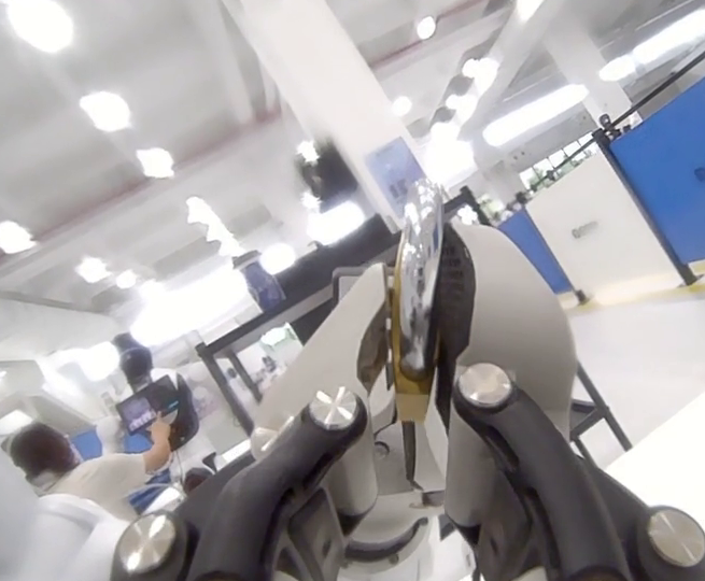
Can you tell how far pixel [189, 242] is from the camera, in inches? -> Approximately 233.5 in.
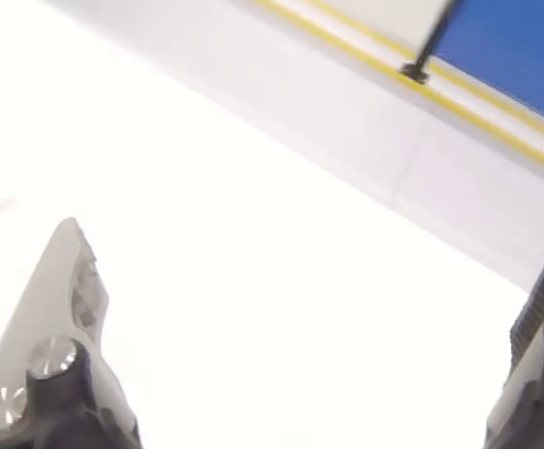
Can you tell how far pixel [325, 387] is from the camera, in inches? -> Approximately 14.0 in.
